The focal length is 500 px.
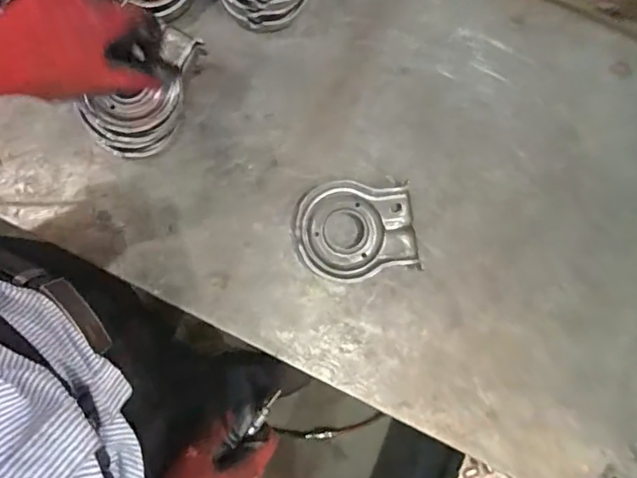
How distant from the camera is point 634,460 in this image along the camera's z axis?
1.824 feet

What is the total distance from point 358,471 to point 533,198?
0.924 metres

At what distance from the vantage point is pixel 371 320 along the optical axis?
0.544 m

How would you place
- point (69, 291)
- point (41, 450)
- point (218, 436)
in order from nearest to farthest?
point (41, 450) → point (69, 291) → point (218, 436)

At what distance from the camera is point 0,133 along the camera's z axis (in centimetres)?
50.7

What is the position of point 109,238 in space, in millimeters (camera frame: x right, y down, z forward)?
(-222, -1, 516)

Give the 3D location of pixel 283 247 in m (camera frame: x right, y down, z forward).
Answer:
(-0.038, 0.008, 0.531)

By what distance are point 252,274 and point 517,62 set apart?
0.391 m

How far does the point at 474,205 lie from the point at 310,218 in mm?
182

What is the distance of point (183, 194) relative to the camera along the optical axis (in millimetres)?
526

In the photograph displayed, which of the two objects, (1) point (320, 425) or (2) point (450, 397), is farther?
(1) point (320, 425)

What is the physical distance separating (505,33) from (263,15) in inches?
11.33

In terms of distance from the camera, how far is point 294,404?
4.118 ft

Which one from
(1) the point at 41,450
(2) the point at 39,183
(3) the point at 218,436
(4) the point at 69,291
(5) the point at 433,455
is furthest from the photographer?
(5) the point at 433,455

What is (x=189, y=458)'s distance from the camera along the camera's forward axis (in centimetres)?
43.9

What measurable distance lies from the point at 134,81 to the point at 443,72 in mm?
372

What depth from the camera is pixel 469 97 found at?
1.896 feet

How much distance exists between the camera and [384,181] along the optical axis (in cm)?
55.2

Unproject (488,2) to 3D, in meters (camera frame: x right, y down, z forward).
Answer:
(0.205, -0.287, 0.598)

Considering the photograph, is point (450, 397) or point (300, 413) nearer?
point (450, 397)

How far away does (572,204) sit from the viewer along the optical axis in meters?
0.585

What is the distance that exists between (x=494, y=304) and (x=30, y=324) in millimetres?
445

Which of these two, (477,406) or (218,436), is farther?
(477,406)
